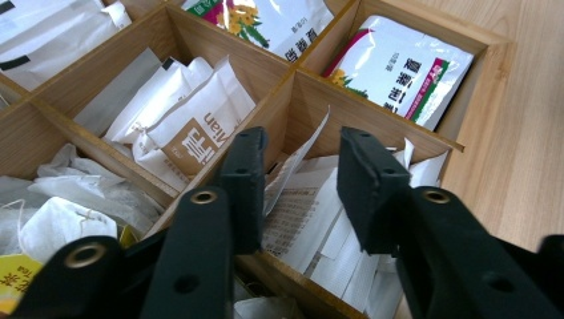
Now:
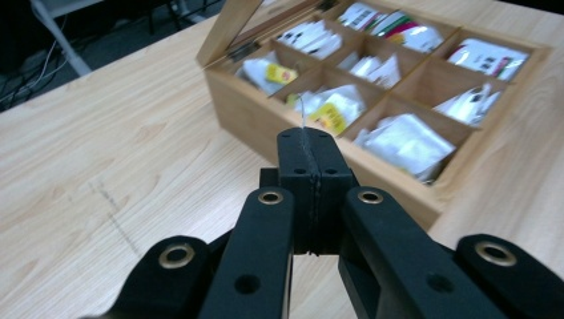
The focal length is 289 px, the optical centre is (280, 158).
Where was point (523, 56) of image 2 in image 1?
[466, 58]
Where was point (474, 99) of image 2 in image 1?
hidden
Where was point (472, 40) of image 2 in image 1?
[382, 19]
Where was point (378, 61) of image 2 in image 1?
[203, 68]
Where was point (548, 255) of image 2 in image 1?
out of view
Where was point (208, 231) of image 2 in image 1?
out of view
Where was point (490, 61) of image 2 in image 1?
[411, 69]
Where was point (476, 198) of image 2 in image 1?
out of view
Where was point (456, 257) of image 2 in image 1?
on the gripper
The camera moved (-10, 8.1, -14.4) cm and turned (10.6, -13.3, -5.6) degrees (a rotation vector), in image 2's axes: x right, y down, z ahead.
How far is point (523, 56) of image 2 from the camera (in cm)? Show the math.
Match in image 1: (466, 58)
Lens distortion: small
With the camera's turn undone = (466, 58) rotated by (-10.6, 13.3, 5.6) degrees = (576, 125)
Disparity in y = 125 - 56 = 69 px
Pixels from centre = 125 - 158 = -33 px
Depth = (focal length * move down - pixels from centre * move ahead) / disparity = (289 * 8.1 - (-33) * (-14.4)) / 69 = (2340.9 - 475.2) / 69 = 1865.7 / 69 = 27.0 cm
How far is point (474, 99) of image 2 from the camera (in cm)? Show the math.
Match in image 1: hidden, so can't triangulate
Estimated depth ~ 23.0 cm
